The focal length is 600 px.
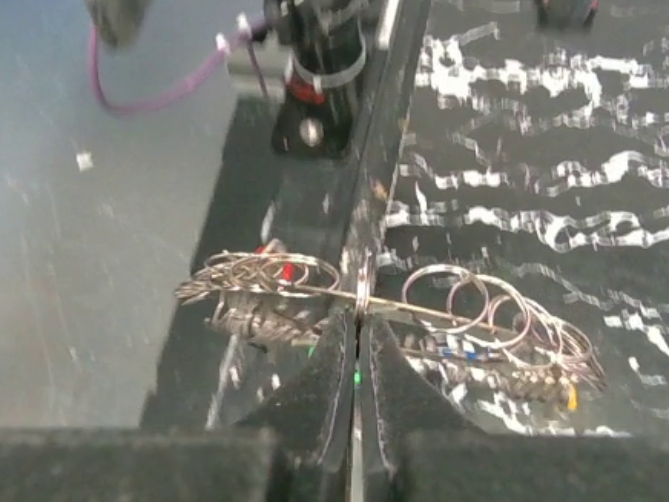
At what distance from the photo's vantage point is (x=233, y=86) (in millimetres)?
560

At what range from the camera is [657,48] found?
504 millimetres

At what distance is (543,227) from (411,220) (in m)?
0.103

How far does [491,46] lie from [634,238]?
212 millimetres

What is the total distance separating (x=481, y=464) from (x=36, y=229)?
1.882ft

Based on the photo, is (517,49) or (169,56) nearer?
(517,49)

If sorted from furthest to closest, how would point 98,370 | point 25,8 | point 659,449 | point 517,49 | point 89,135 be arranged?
point 25,8 → point 89,135 → point 517,49 → point 98,370 → point 659,449

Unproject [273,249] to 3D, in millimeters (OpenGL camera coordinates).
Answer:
(-49, 1, -493)

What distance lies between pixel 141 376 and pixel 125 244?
116 mm

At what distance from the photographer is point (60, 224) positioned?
1.756ft

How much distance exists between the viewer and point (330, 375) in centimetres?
10.1

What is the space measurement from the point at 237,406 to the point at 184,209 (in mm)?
174

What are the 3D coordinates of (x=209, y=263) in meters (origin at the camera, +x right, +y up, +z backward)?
(-0.101, -0.010, -0.495)

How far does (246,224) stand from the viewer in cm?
50.5

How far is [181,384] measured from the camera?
18.26 inches

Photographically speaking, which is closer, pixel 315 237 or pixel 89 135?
pixel 315 237

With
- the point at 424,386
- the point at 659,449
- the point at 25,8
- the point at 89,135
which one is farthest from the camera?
the point at 25,8

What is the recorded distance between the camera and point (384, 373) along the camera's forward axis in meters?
0.101

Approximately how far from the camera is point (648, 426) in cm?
39.9

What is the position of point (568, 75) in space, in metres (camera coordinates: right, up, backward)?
(0.202, 0.151, -0.508)

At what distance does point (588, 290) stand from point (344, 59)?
0.269m

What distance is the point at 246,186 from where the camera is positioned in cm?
51.9

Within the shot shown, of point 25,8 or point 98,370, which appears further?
point 25,8
